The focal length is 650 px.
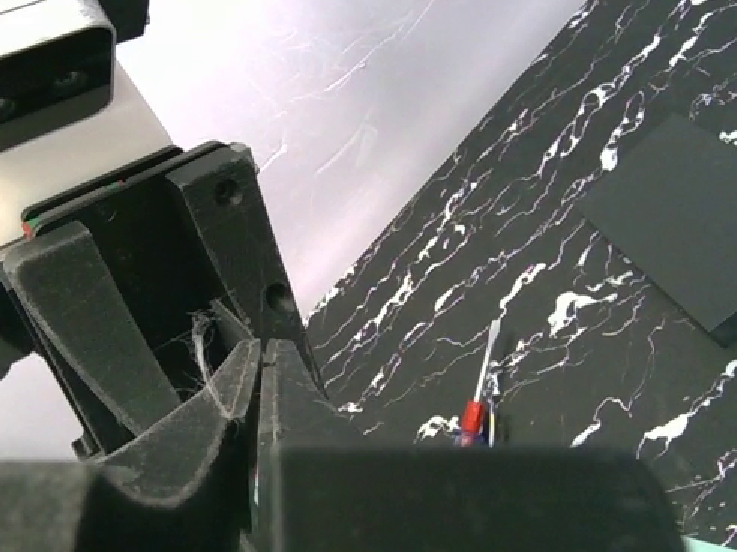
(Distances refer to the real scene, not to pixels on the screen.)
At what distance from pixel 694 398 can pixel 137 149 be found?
393 millimetres

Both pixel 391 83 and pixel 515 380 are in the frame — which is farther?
pixel 391 83

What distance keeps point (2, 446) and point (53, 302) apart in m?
0.769

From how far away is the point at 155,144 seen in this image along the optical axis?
183mm

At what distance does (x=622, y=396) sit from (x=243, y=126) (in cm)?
44.0

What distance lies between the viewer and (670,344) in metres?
0.465

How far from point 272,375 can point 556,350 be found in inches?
17.36

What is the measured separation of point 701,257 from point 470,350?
200 millimetres

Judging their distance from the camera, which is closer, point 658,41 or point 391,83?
point 658,41

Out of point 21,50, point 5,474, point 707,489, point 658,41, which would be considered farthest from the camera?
point 658,41

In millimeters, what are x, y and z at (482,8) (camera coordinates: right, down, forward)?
(118, -284, 704)

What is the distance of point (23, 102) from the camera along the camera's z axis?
144 millimetres

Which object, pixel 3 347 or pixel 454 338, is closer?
pixel 3 347

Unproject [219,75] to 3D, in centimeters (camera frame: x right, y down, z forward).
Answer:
(-15.0, -20.1, 64.0)

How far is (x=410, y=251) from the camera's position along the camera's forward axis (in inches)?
27.56

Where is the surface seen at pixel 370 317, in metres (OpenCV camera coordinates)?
(-0.001, 0.044, 0.697)

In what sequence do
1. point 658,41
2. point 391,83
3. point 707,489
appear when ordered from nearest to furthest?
point 707,489, point 658,41, point 391,83

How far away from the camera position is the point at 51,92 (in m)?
0.147

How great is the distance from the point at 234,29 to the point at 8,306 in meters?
0.452

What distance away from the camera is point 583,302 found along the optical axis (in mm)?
527

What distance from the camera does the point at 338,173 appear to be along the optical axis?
745 millimetres

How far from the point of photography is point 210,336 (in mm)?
193

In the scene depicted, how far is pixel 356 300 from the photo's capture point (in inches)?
28.58
